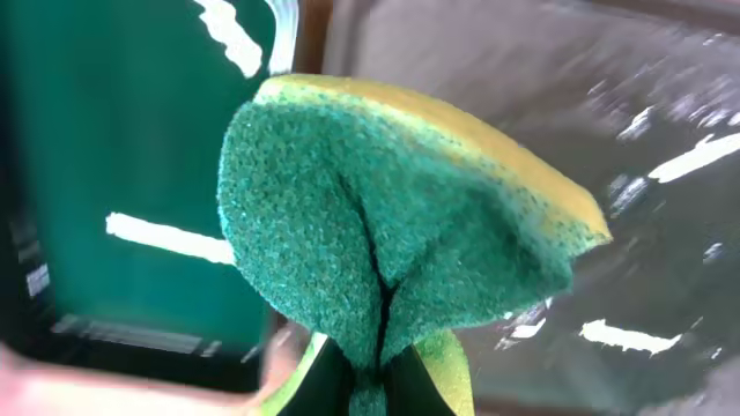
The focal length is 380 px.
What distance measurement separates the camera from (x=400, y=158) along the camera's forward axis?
0.068 metres

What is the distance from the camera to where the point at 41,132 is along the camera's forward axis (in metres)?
0.224

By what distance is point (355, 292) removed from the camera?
0.236 ft

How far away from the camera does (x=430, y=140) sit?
66mm

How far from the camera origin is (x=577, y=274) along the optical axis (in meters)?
0.249

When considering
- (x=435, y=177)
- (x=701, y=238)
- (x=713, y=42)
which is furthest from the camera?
(x=701, y=238)

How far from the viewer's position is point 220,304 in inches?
10.62

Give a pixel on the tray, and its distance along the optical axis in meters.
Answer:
(648, 81), 0.200 meters

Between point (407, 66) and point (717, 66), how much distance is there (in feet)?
0.534

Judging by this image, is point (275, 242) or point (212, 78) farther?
point (212, 78)

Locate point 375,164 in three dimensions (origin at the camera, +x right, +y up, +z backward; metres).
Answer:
(0.001, 0.008, -0.069)

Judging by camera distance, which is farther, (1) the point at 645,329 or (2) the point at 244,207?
(1) the point at 645,329

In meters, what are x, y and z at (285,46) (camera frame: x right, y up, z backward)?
(-0.046, 0.087, -0.200)

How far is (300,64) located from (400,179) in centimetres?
16.0

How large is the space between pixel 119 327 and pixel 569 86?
1.136 ft

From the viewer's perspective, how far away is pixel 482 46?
0.647ft

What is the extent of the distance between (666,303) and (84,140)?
1.289 feet

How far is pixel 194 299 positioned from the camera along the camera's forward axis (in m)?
0.269
